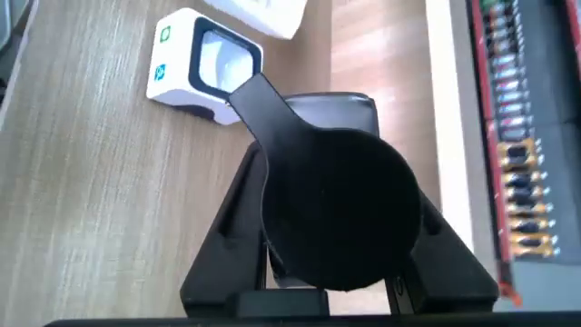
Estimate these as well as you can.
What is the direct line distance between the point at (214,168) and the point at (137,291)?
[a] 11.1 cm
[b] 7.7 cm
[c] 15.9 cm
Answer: c
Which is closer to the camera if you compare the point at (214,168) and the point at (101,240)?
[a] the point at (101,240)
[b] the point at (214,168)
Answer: a
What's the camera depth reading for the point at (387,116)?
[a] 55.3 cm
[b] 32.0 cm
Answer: a
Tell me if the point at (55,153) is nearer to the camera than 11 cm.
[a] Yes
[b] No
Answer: b
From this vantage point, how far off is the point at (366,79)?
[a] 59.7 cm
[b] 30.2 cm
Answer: a
